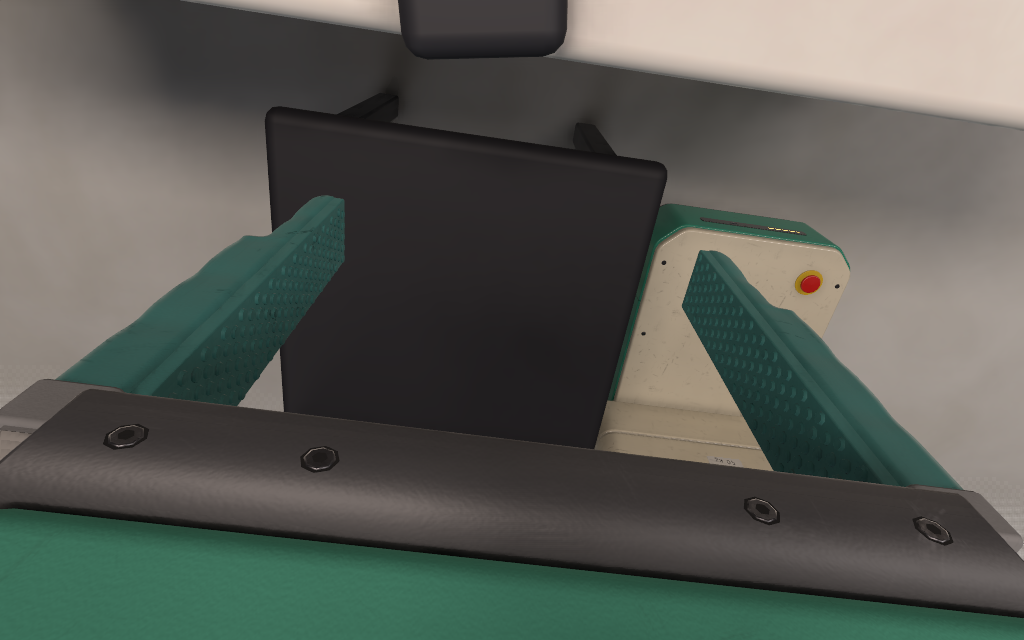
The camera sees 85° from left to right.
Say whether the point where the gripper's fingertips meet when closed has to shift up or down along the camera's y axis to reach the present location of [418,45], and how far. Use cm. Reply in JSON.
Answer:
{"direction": "up", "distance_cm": 13.8}

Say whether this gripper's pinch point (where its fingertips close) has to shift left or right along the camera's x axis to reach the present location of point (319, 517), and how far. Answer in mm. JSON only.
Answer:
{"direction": "left", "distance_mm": 25}

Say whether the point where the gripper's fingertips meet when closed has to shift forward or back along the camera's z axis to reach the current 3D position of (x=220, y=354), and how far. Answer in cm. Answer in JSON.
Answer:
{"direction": "back", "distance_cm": 9.1}

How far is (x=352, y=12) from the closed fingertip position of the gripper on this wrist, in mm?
241

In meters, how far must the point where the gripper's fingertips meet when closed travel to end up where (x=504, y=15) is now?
0.188

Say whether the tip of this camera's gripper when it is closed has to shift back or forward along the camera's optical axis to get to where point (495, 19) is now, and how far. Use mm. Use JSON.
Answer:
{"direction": "forward", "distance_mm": 114}

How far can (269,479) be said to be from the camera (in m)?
0.067

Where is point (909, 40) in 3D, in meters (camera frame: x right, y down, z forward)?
(0.248, -0.175, 0.349)

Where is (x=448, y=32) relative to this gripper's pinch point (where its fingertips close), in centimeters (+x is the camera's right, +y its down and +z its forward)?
(-4.0, -14.2, 11.7)

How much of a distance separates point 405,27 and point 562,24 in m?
0.092

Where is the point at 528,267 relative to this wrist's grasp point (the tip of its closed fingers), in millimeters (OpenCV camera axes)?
(18, -43, 509)

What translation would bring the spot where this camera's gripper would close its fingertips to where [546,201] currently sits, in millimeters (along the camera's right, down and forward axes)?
(39, -119, 468)

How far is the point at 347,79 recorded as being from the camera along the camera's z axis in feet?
3.441

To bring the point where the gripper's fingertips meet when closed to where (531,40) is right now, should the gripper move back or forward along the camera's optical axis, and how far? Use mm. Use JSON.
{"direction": "forward", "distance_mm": 120}

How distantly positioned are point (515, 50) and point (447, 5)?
45 mm

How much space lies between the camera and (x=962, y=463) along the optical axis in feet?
4.814

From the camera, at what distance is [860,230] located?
46.20 inches

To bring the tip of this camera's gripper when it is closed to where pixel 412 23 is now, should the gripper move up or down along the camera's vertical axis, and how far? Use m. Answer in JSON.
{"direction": "up", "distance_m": 0.147}

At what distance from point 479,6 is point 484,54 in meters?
0.026

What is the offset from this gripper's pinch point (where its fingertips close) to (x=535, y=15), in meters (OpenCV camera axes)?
(0.010, -0.150, 0.112)
